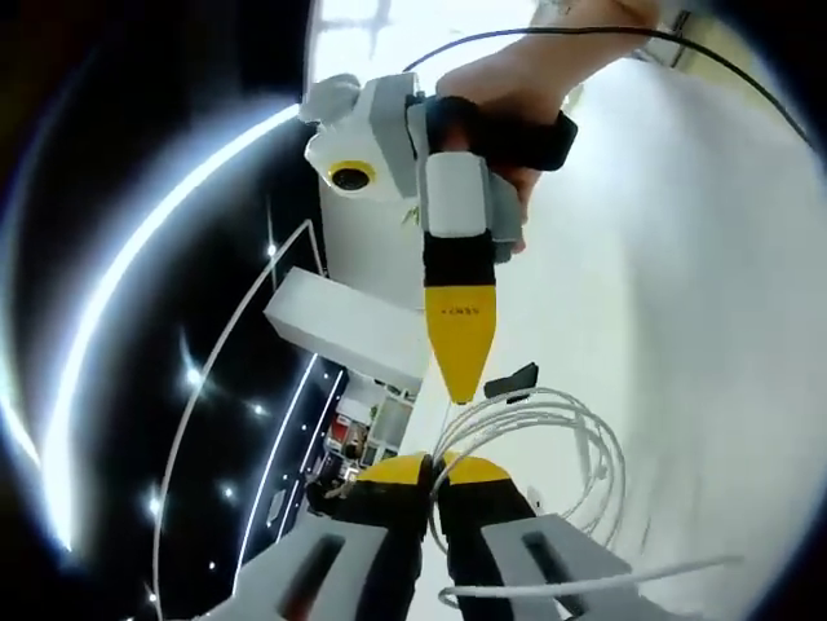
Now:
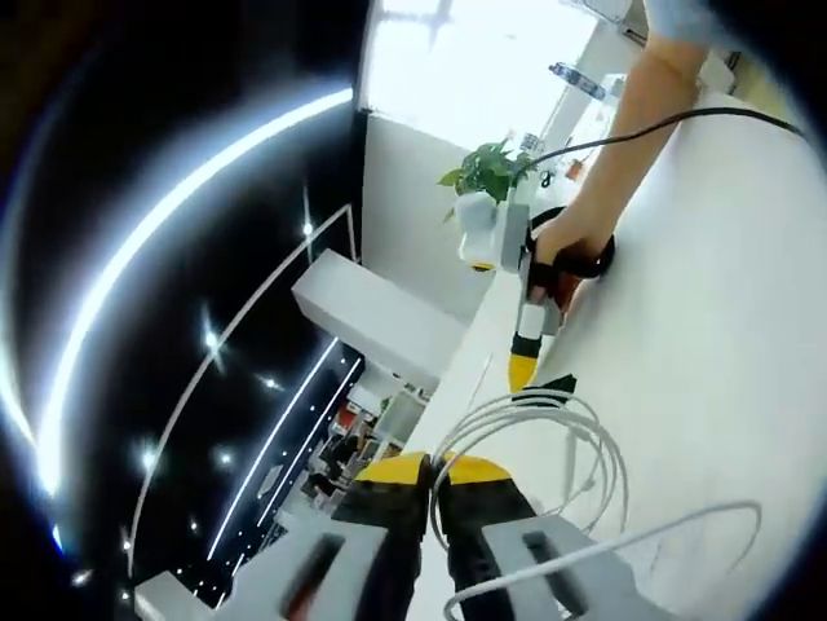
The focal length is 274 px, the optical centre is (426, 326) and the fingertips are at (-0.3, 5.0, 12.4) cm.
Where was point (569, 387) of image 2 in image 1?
[533, 375]
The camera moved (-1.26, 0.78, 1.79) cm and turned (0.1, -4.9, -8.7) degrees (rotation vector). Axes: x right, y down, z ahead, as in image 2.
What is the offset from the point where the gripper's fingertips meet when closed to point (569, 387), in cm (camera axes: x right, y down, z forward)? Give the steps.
Same point in image 1: (533, 375)
Lens distortion: too large to triangulate
Depth ≈ 19.9 cm
Right of the camera ≈ 11.7 cm
Down from the camera ≈ 5.0 cm
Offset = (right, down, depth) - fingertips = (11.7, 5.0, 19.9) - (-0.3, 5.0, 12.4) = (12.0, 0.0, 7.5) cm
Between the fingers? no
